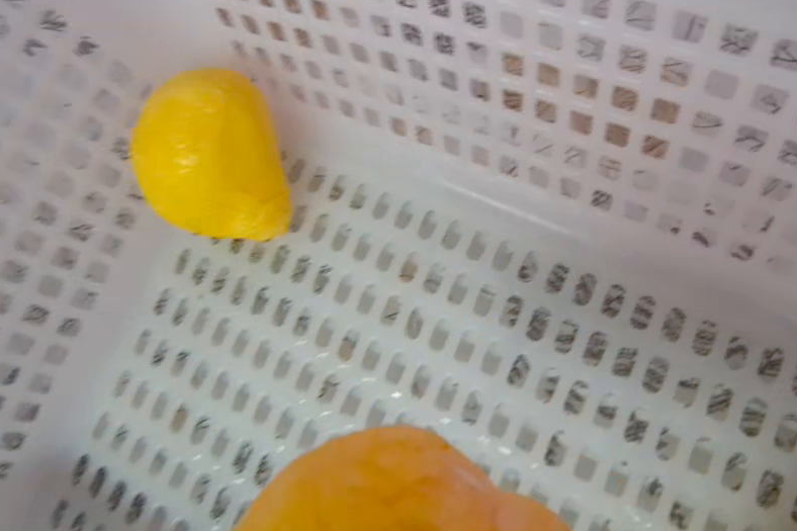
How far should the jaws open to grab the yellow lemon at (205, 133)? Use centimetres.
4.6 cm

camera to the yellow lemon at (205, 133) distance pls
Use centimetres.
21.7 cm

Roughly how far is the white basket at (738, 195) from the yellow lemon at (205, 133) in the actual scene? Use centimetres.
15.8 cm

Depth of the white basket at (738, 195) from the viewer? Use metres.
0.184 m

